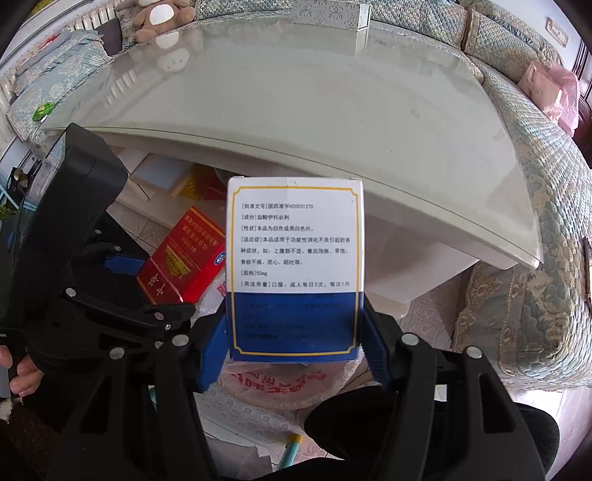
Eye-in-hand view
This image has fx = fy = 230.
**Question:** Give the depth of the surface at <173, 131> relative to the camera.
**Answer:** 193 millimetres

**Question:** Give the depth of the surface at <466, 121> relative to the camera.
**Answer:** 202 millimetres

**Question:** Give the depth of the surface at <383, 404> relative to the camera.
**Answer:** 267 millimetres

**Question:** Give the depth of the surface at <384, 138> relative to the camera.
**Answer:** 177 millimetres

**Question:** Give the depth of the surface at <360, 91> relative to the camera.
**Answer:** 215 millimetres

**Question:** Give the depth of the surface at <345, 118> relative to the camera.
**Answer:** 189 millimetres

